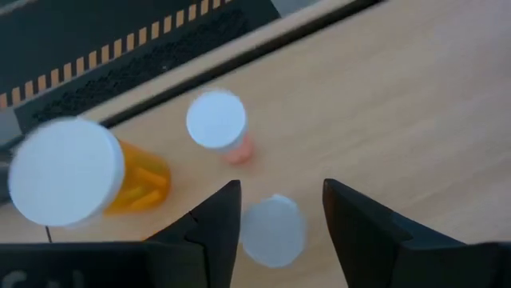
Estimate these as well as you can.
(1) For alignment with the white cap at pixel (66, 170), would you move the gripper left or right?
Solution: Left for the white cap at pixel (66, 170).
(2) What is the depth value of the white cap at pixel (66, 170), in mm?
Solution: Approximately 100 mm.
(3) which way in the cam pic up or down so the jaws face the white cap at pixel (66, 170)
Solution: Move the hand up.
